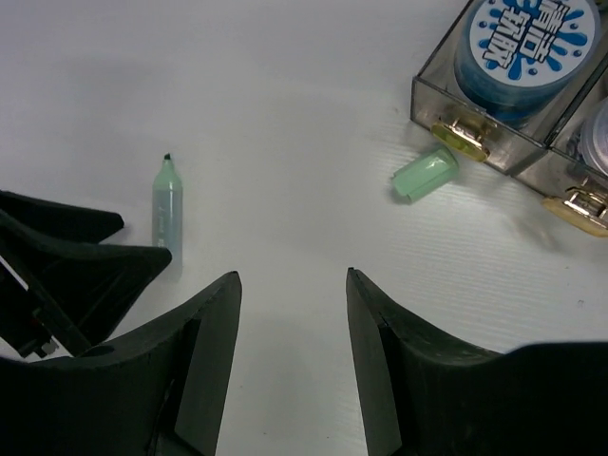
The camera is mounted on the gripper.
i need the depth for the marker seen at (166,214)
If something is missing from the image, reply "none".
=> 30.3 centimeters
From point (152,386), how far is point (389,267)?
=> 21.9 centimeters
